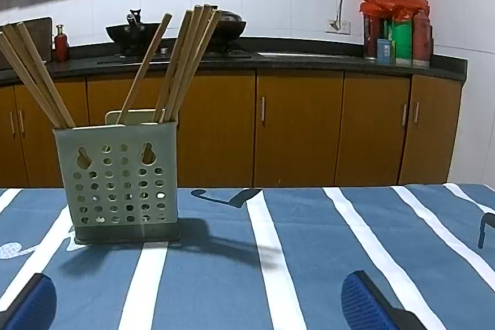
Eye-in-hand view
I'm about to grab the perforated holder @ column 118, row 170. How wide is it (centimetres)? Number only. 12.8
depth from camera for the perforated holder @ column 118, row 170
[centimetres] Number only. 37.2
